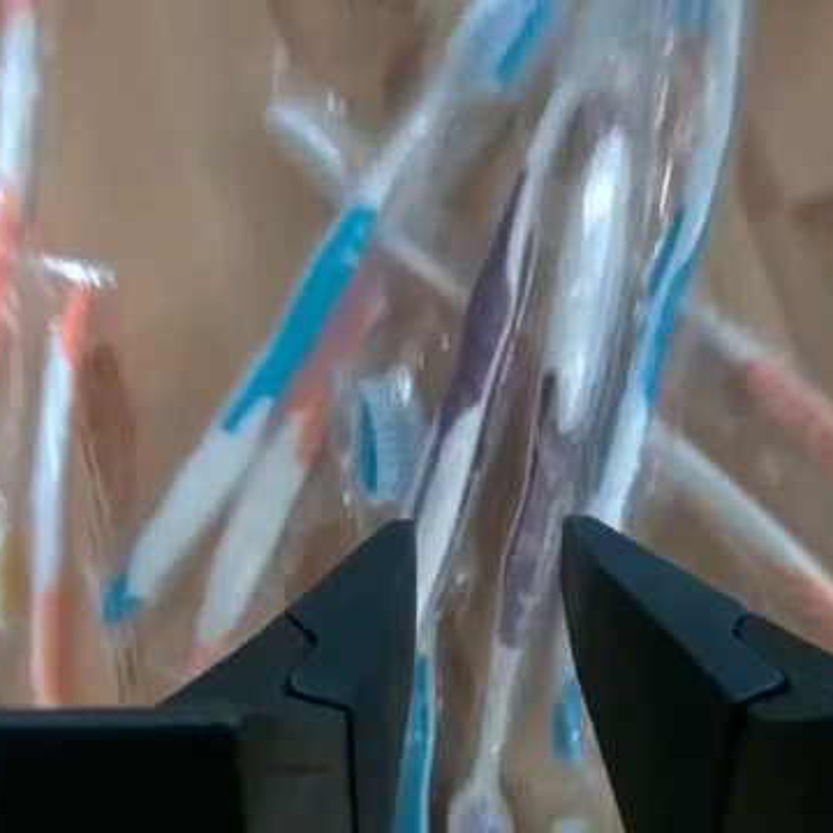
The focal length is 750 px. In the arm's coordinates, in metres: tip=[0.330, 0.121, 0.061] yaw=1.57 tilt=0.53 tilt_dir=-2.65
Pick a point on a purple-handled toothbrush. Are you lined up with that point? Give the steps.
Purple-handled toothbrush: at (473, 394)
Going straight down, the gripper lands at: (548, 526)
Error right in the picture ~ -0.014 m
Error up in the picture ~ 0.027 m
Picture right, in the arm's axes = (cos(yaw), sin(yaw)) = (cos(1.57), sin(1.57)) = (0.001, 1.000)
Picture up, in the arm's axes = (-sin(yaw), cos(yaw)) = (-1.000, 0.001)
Move = error right * picture right + error up * picture up = -0.014 * (0.001, 1.000) + 0.027 * (-1.000, 0.001) = (-0.027, -0.014) m
Goal = tip + move = (0.330, 0.121) + (-0.027, -0.014) = (0.303, 0.107) m
Length of the move = sqrt((-0.027)**2 + (-0.014)**2) = 0.030 m
Lined up (within 0.02 m)? 0.030 >= 0.02, so no
